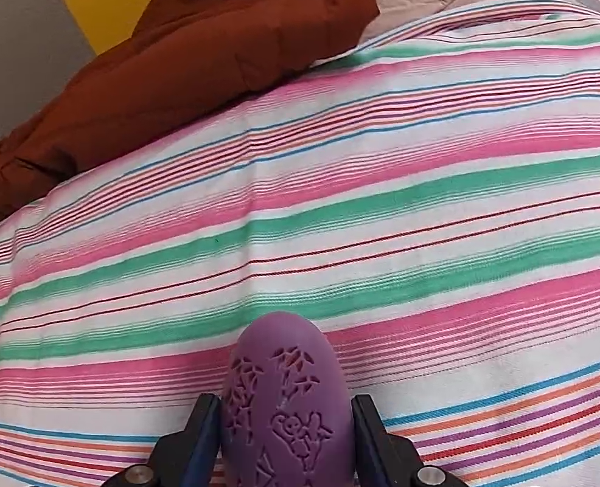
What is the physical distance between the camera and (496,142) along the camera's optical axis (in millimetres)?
173

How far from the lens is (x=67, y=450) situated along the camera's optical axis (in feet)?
0.461

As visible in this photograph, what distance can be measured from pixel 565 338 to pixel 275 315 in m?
0.109

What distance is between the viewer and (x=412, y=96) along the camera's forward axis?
0.209 metres

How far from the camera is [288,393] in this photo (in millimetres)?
98

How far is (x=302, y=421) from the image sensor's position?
93mm

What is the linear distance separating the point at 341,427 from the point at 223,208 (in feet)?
0.449

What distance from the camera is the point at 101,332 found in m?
0.176

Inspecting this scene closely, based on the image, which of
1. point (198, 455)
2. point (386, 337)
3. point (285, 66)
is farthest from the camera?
point (285, 66)

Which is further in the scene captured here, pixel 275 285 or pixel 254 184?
pixel 254 184

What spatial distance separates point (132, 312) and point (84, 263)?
6.7cm

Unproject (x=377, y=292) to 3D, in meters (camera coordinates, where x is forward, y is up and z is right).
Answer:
(0.148, -0.019, 0.031)

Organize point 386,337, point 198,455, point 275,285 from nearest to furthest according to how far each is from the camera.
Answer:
point 198,455, point 386,337, point 275,285

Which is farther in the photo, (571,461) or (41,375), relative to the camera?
(41,375)

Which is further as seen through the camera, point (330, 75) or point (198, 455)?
point (330, 75)

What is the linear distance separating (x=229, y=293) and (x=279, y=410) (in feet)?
0.262

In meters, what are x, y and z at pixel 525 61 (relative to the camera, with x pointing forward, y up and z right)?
(0.207, 0.136, 0.157)

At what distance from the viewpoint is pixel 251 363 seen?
10.5 centimetres

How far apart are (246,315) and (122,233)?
112mm

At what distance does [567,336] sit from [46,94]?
0.990m

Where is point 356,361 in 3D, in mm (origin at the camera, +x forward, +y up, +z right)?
(134, -44, 22)

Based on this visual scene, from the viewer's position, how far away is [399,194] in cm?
17.2

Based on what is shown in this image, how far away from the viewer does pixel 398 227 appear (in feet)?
0.533
